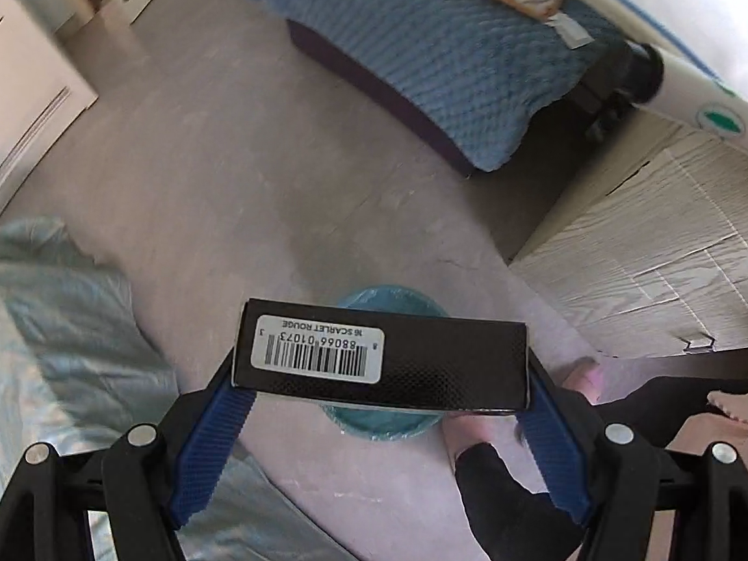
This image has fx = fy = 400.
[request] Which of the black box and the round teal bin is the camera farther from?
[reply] round teal bin
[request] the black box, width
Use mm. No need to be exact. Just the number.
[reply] 22
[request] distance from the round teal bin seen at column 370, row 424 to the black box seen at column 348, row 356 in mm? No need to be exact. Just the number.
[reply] 563
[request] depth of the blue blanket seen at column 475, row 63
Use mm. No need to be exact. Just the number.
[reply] 561
